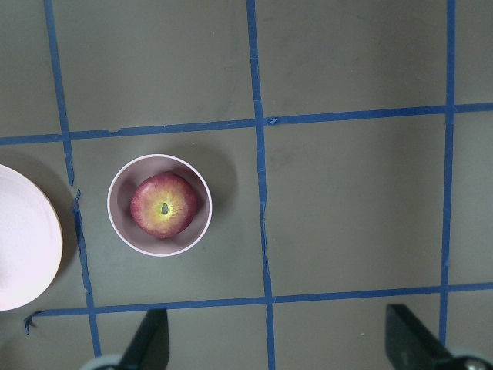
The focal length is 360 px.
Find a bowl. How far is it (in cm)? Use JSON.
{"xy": [146, 166], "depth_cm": 42.7}
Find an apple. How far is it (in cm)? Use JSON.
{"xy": [163, 203], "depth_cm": 39.3}
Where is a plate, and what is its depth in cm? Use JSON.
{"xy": [31, 243], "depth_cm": 46.8}
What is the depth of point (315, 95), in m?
0.438
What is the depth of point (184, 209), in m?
0.398
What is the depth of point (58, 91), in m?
0.440
